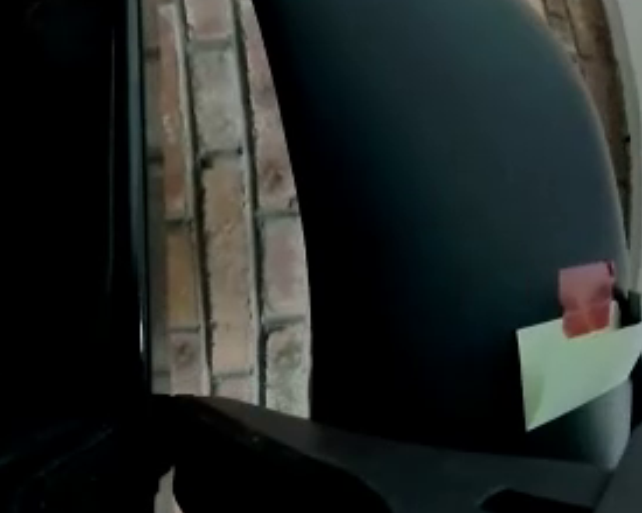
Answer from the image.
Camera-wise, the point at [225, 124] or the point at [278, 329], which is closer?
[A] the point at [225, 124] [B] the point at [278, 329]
[A] the point at [225, 124]
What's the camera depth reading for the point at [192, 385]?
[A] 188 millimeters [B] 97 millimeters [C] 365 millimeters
[C] 365 millimeters
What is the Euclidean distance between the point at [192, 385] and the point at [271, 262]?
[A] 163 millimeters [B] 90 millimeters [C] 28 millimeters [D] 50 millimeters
[A] 163 millimeters
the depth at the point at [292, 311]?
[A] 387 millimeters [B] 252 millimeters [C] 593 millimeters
[A] 387 millimeters
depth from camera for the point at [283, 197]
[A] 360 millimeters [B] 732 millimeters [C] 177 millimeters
[A] 360 millimeters
